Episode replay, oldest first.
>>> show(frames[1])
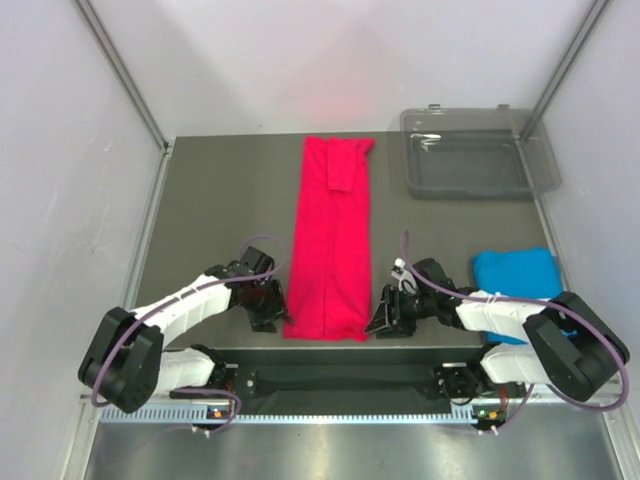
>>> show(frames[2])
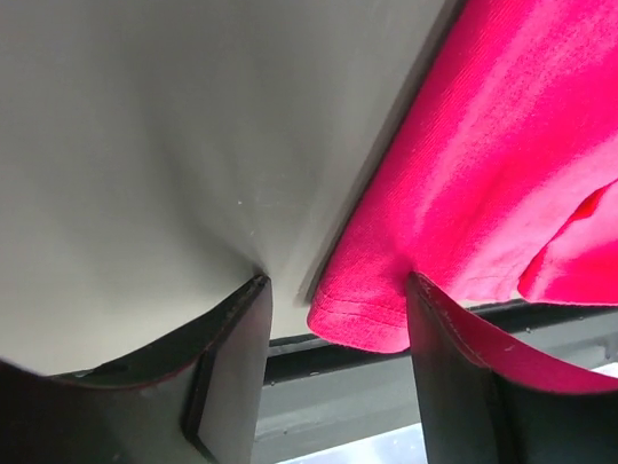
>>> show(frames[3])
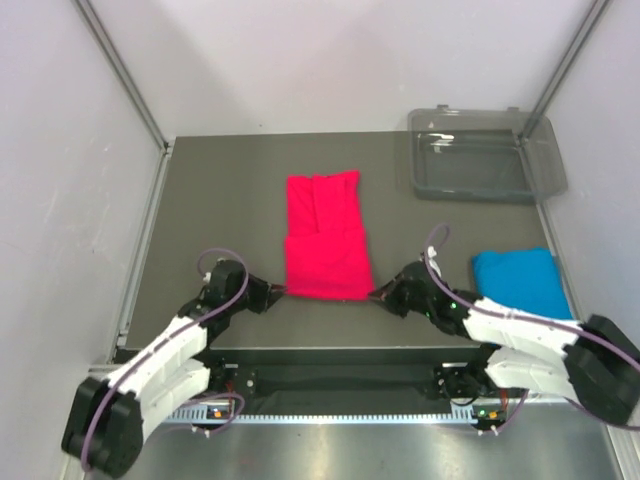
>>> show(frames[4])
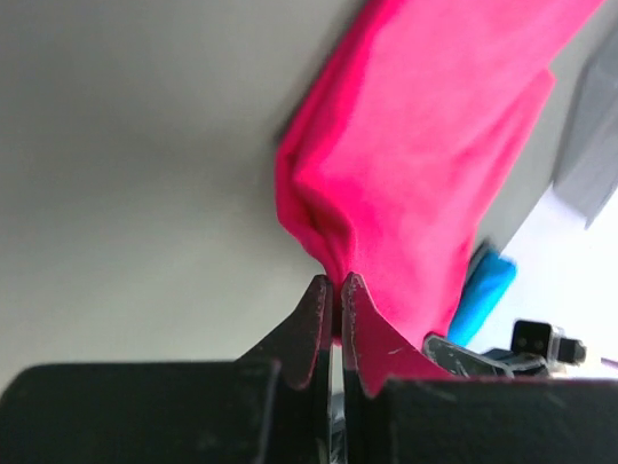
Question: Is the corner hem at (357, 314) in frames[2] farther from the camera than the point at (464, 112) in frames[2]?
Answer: yes

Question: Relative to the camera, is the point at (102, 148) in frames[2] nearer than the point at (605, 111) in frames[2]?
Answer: yes

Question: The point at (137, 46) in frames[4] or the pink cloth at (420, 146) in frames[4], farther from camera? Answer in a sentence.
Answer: From the camera's viewpoint, the farther of the point at (137, 46) in frames[4] and the pink cloth at (420, 146) in frames[4] is the pink cloth at (420, 146) in frames[4].

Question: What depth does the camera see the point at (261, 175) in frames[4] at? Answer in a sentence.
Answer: Relative to the camera, the point at (261, 175) in frames[4] sits at a depth of 175mm.

